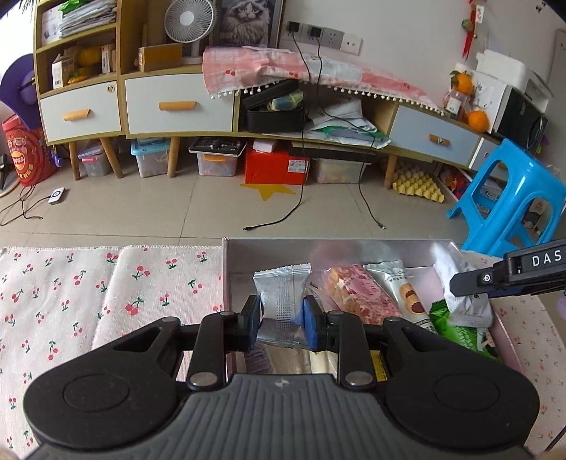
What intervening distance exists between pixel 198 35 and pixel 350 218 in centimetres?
83.0

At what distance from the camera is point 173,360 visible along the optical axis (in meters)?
0.078

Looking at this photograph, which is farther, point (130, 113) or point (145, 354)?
point (130, 113)

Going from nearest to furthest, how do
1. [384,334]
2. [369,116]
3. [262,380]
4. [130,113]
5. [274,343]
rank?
[262,380] < [384,334] < [274,343] < [130,113] < [369,116]

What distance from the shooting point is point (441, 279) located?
0.271 m

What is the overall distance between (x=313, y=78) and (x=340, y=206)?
457 mm

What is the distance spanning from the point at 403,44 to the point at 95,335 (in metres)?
1.339

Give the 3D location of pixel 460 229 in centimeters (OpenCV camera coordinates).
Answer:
(79.1, -4.9, 96.7)

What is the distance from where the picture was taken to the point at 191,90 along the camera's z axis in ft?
2.240

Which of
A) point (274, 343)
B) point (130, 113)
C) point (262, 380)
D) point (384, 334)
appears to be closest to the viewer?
point (262, 380)

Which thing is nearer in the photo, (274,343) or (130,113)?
(274,343)

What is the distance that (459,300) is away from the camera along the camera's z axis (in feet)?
0.569

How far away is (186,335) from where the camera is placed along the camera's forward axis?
0.091 meters

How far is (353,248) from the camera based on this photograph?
0.242 m

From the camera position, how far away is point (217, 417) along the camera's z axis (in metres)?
0.046

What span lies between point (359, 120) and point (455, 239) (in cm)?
61.1

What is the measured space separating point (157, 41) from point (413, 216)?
3.821 feet

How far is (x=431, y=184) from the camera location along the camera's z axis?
1.122 m

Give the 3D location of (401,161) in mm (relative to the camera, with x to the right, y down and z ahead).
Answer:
(609, -396, 1186)

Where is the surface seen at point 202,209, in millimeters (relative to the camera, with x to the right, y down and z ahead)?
(-252, -100, 817)

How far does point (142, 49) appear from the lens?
560 mm

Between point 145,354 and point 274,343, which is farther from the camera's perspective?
point 274,343

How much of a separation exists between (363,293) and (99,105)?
0.950 metres
